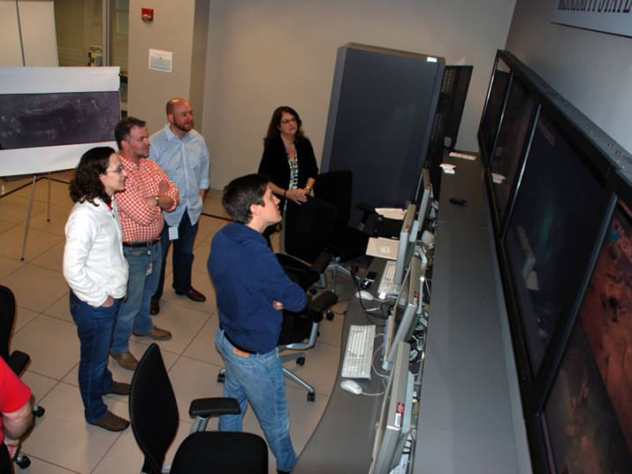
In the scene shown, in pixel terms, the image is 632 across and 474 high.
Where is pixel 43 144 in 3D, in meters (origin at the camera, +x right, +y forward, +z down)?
(-2.24, 4.03, -0.76)

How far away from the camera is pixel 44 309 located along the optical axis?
12.2ft

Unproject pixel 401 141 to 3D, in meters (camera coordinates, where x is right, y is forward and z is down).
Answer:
(0.77, 4.49, -0.85)

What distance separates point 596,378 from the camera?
38.0 inches

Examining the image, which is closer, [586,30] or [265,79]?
[586,30]

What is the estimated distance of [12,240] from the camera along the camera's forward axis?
4603 mm

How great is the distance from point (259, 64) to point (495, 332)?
4.69 meters

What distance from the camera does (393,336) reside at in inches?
93.6

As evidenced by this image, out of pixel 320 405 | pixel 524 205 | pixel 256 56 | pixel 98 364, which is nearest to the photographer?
pixel 524 205

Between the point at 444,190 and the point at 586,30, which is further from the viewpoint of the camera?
the point at 444,190

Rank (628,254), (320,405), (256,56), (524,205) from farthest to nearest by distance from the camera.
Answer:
(256,56) → (320,405) → (524,205) → (628,254)

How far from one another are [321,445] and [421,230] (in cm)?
166

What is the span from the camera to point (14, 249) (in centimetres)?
445

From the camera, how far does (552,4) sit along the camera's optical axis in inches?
112

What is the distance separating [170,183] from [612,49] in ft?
8.26

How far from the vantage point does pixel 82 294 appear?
236 centimetres

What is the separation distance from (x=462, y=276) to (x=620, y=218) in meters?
1.35

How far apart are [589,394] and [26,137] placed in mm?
4239

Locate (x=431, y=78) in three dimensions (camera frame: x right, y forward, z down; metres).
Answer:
(0.99, 4.27, -1.36)

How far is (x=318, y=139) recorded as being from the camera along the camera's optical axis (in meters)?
5.91

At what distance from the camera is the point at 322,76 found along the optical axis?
5648mm

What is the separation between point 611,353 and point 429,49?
499 centimetres
